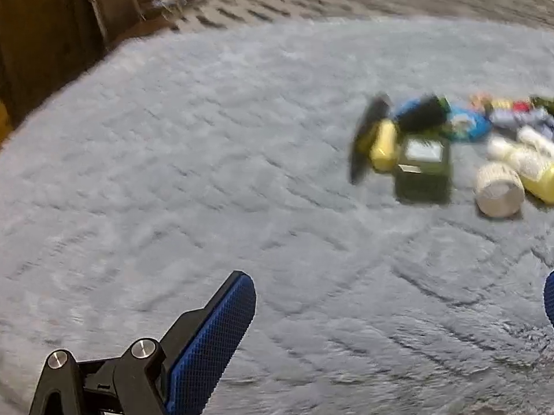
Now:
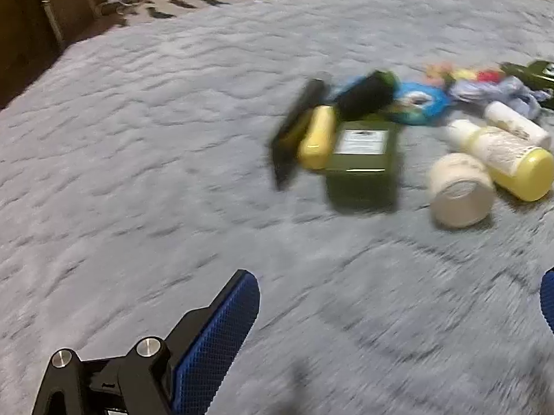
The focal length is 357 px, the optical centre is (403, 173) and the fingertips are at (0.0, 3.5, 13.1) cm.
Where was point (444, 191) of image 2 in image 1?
[486, 190]
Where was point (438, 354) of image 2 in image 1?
[479, 304]
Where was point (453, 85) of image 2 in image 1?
[492, 113]
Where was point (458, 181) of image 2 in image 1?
[497, 183]
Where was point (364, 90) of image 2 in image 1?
[422, 111]
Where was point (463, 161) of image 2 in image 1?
[502, 168]
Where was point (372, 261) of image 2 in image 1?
[431, 237]
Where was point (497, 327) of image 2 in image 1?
[523, 289]
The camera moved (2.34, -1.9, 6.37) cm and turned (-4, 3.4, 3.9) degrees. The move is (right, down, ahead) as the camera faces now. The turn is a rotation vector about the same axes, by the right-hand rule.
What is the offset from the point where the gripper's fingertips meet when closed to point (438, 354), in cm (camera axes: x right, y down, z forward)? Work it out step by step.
In image 1: (479, 304)
Lens distortion: too large to triangulate
Depth: about 14.3 cm
Right of the camera: about 1.6 cm
Down from the camera: about 8.0 cm
Offset = (right, down, depth) - fingertips = (1.6, 8.0, 14.3) - (0.0, 3.5, 13.1) = (1.6, 4.5, 1.2) cm
Between the fingers? no
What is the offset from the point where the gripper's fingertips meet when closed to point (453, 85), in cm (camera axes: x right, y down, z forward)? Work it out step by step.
In image 1: (492, 113)
Lens distortion: too large to triangulate
Depth: about 29.5 cm
Right of the camera: about 4.3 cm
Down from the camera: about -7.5 cm
Offset = (right, down, depth) - fingertips = (4.3, -7.5, 29.5) - (0.0, 3.5, 13.1) = (4.3, -11.0, 16.4) cm
Between the fingers? no
